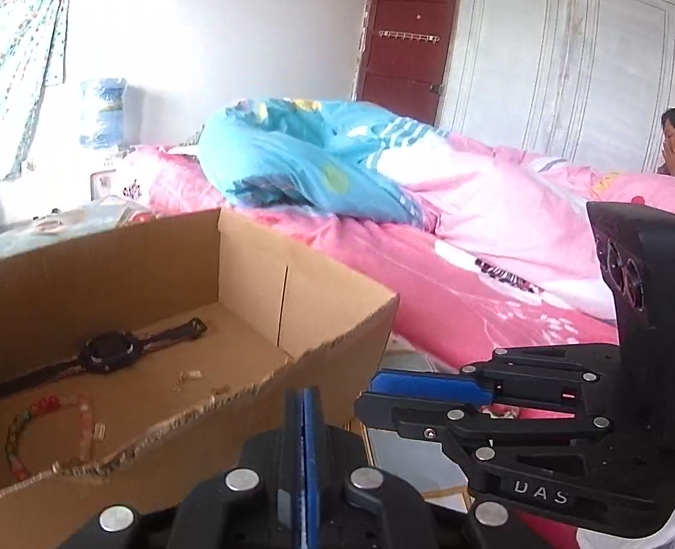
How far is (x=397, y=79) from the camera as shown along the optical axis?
111.10 inches

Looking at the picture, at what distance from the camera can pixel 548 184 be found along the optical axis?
1.915 ft

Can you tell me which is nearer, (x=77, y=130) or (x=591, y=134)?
(x=77, y=130)

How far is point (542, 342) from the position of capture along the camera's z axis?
41.7cm

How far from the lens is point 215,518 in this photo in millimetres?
60

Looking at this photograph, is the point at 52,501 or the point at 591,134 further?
the point at 591,134

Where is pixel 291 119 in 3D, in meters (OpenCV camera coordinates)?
(-0.089, -0.322, 0.780)

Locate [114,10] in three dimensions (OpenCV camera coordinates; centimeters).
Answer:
(-110.4, -142.6, 149.8)

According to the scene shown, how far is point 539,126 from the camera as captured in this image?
2.262 m

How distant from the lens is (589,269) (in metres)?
0.503

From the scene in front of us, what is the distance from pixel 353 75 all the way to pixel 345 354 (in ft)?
10.699

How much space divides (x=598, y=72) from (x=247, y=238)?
2642 mm

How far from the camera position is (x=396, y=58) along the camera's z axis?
109.28 inches

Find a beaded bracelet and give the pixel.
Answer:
[49, 430]

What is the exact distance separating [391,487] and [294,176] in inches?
22.31

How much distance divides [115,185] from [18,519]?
3.118 ft

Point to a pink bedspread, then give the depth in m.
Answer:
[488,284], 0.546 m

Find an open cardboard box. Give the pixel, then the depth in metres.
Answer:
[332,316], 0.315 metres

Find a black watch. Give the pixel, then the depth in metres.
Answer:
[107, 353], 0.294 metres

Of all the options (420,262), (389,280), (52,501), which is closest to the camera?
(52,501)

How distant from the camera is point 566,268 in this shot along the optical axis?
0.520 m
